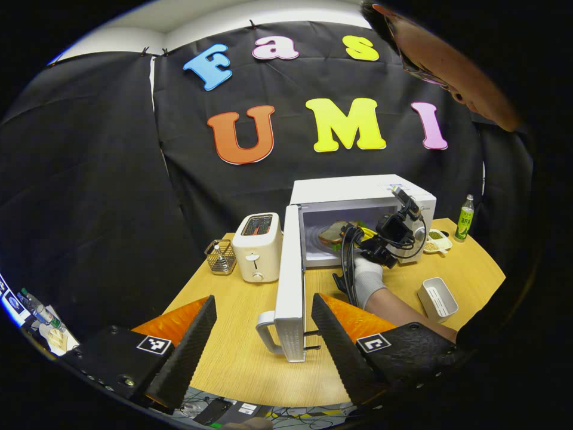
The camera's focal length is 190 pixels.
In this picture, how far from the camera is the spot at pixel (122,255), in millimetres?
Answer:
That's 576 millimetres.
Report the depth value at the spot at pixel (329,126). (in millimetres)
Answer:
768 millimetres from the camera.
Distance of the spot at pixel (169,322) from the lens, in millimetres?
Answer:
Its depth is about 84 millimetres.
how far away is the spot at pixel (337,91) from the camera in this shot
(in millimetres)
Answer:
It's about 696 millimetres away.
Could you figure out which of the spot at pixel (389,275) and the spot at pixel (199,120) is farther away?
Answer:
My answer is the spot at pixel (199,120).
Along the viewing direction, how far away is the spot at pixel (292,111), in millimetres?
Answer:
747 millimetres or so.
